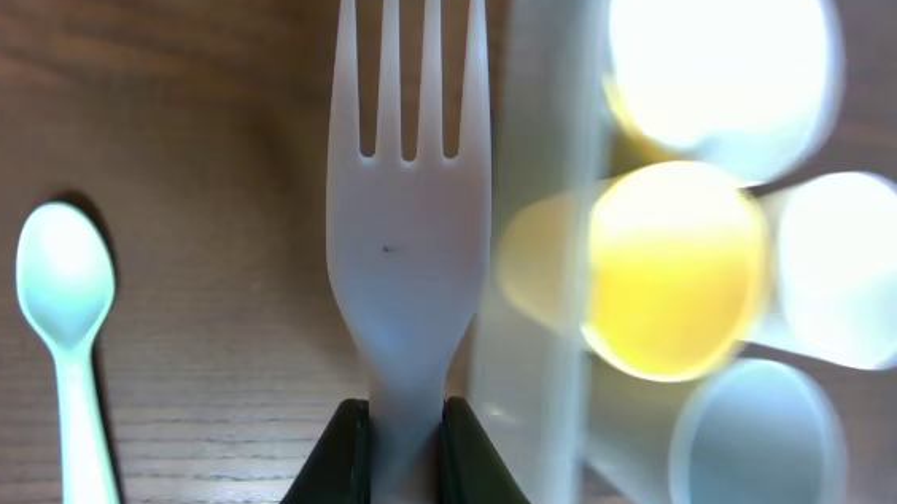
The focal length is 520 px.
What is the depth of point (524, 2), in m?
0.27
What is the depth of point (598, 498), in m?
0.27
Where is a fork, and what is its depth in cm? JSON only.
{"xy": [411, 290], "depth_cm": 8.6}
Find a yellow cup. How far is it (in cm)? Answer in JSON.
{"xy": [679, 256], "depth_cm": 19.8}
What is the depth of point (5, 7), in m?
0.20
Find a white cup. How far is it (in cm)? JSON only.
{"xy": [827, 323], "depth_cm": 20.9}
